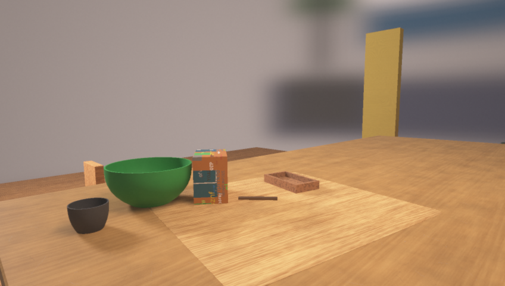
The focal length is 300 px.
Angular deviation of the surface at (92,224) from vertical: 16°
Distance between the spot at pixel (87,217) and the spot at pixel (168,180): 12 cm
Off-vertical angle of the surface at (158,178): 4°
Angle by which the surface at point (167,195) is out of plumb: 37°
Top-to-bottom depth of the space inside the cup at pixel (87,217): 3 cm
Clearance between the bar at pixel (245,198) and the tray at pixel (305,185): 5 cm
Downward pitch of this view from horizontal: 7°
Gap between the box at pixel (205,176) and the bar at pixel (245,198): 2 cm
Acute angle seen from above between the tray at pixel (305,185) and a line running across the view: 58°
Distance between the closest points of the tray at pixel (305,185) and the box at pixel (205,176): 10 cm
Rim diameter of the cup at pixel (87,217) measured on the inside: 5 cm
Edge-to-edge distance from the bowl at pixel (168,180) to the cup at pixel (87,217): 3 cm
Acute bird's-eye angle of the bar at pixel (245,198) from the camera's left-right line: 3°
